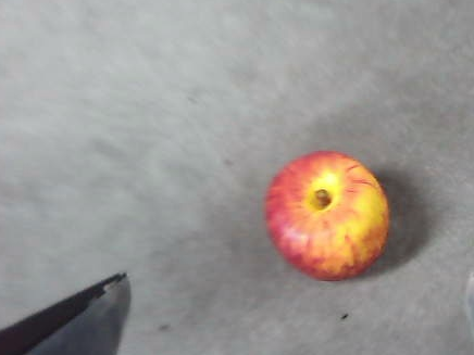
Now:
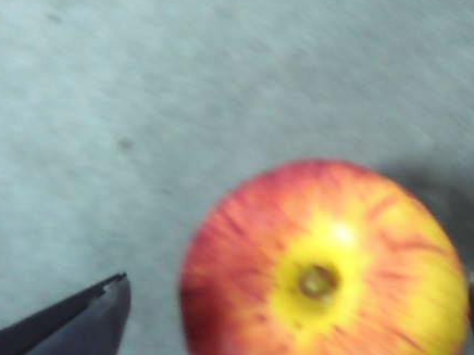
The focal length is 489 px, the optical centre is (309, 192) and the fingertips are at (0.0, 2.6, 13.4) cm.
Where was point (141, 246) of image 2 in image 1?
[235, 212]
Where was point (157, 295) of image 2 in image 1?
[240, 236]
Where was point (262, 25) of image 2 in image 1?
[302, 103]
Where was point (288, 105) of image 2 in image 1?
[314, 142]
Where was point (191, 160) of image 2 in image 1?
[262, 169]
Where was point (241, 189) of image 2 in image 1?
[295, 161]
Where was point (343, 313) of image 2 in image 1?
[331, 206]
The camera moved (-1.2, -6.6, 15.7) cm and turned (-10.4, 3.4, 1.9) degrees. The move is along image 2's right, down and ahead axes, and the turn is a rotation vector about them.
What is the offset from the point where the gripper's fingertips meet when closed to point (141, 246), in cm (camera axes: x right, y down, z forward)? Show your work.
In image 1: (235, 212)
Lens distortion: small
Corrected for the turn = (235, 212) rotated by (10.4, -3.4, -1.9) degrees = (203, 125)
Shift in y = 125 - 246 = -121 px
Pixels from centre = 125 - 192 = -67 px
Depth = (focal length * move down - pixels from centre * move ahead) / shift = (489 * (-6.6) - (-67) * 15.7) / (-121) = (-3227.4 - (-1051.9)) / (-121) = -2175.5 / (-121) = 18.0 cm
Right of the camera = (x - centre x) * depth / focal length = (141 - 309) * 18.0 / 489 = -6.2 cm
Down from the camera = (y - centre y) * depth / focal length = (246 - 192) * 18.0 / 489 = 2.0 cm
From the fingertips = (right, down, depth) - fingertips = (-6.2, 2.0, 18.0) - (0.0, 2.6, 13.4) = (-6.2, -0.6, 4.6) cm
Would the fingertips close on that exact spot? no
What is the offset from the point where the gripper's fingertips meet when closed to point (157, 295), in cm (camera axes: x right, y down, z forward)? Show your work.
In image 1: (240, 236)
Lens distortion: small
Corrected for the turn = (240, 236) rotated by (10.4, -3.4, -1.9) degrees = (210, 150)
Shift in y = 150 - 295 = -145 px
Pixels from centre = 150 - 192 = -42 px
Depth = (focal length * move down - pixels from centre * move ahead) / shift = (489 * (-6.6) - (-42) * 15.7) / (-145) = (-3227.4 - (-659.4)) / (-145) = -2568 / (-145) = 17.7 cm
Right of the camera = (x - centre x) * depth / focal length = (157 - 309) * 17.7 / 489 = -5.5 cm
Down from the camera = (y - centre y) * depth / focal length = (295 - 192) * 17.7 / 489 = 3.7 cm
From the fingertips = (right, down, depth) - fingertips = (-5.5, 3.7, 17.7) - (0.0, 2.6, 13.4) = (-5.5, 1.1, 4.3) cm
Would the fingertips close on that exact spot? no
